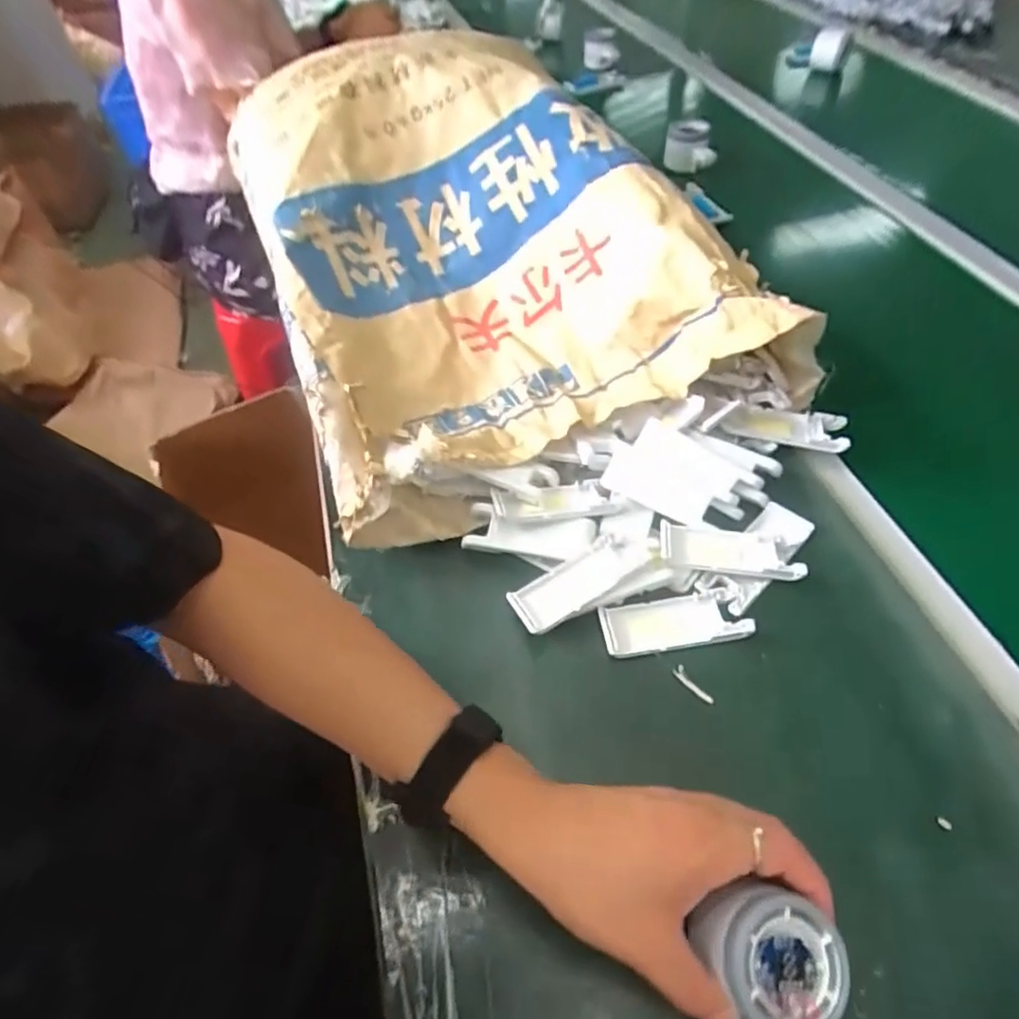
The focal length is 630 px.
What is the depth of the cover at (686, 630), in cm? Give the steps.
Opposite edges: (605, 643), (754, 620)
Actual size ≈ 10.8 cm
Size in pixels = √((754 − 605)² + (643 − 620)²) = 151 px
Distance from the camera = focal length × actual size / size in pixels = 630 × 10.8 / 151 = 45.1 cm
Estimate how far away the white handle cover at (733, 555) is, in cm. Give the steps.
Opposite edges: (659, 543), (806, 565)
Actual size ≈ 11.1 cm
Size in pixels = √((806 − 659)² + (565 − 543)²) = 149 px
Distance from the camera = focal length × actual size / size in pixels = 630 × 11.1 / 149 = 46.9 cm
